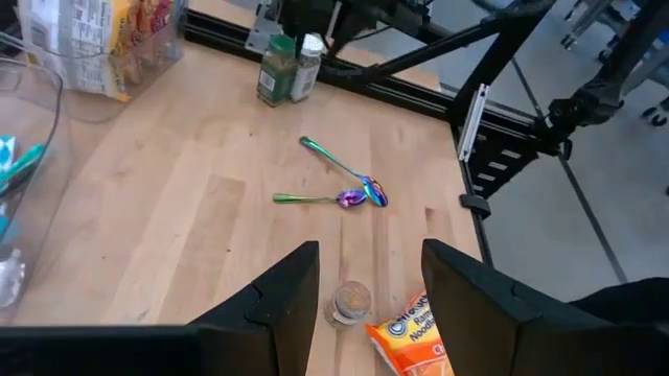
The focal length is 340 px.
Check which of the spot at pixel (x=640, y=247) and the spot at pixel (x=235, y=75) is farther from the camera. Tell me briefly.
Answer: The spot at pixel (x=640, y=247) lies farther out.
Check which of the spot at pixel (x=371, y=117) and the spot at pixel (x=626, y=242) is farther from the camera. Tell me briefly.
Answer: The spot at pixel (x=626, y=242) lies farther out.
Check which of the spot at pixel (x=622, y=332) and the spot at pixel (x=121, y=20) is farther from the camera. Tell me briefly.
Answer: The spot at pixel (x=121, y=20) lies farther out.
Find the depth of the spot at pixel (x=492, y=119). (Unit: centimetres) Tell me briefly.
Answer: Its depth is about 78.5 centimeters.
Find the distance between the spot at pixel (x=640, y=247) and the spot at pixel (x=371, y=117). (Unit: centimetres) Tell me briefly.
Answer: Just about 249.3 centimeters.
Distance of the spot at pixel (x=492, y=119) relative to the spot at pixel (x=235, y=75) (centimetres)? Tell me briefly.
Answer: approx 57.5 centimeters
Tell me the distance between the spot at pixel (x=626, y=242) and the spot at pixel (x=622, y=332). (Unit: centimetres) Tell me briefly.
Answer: Looks like 281.8 centimeters.
